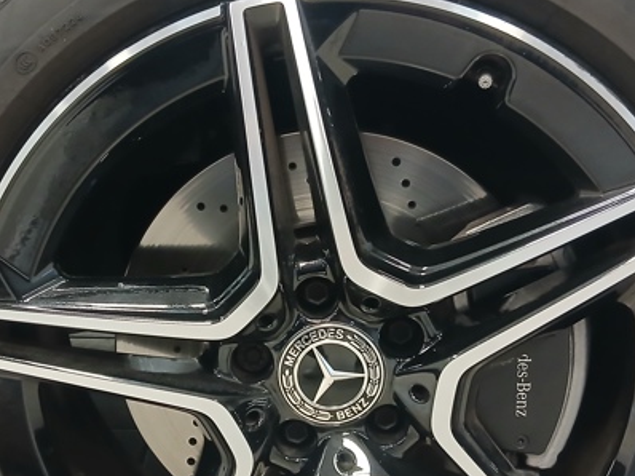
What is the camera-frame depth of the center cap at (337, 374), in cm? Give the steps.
Edges: (277, 374), (384, 374)
True size across the view ≈ 7.6 cm
Size in the image = 384 - 277 = 107 px
Focal length ≈ 960 px
Depth = focal length · true size / size in the image = 960 · 7.6 / 107 = 68.2 cm
